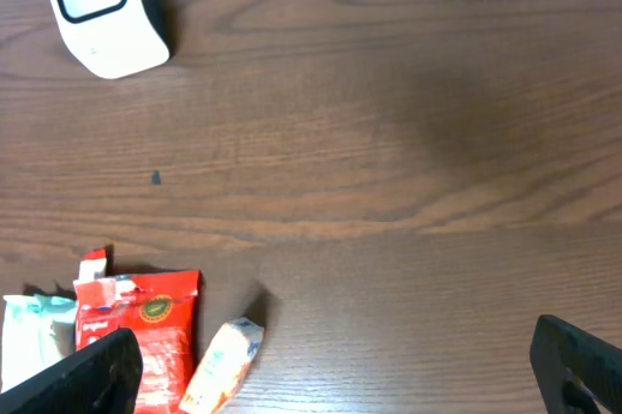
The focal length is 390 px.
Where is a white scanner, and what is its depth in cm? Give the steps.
Location: (112, 29)
Edge pixels: (63, 39), (166, 39)
Apparent span = 166 - 63 = 103 px
Actual span ≈ 9.7 cm
Depth = focal length × actual span / apparent span = 390 × 9.7 / 103 = 36.7 cm
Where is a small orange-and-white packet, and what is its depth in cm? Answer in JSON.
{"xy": [235, 343], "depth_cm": 30.4}
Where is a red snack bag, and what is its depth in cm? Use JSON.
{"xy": [139, 301], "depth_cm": 35.3}
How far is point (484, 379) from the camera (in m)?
0.316
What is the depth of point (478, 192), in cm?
34.5
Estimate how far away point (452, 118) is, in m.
0.362
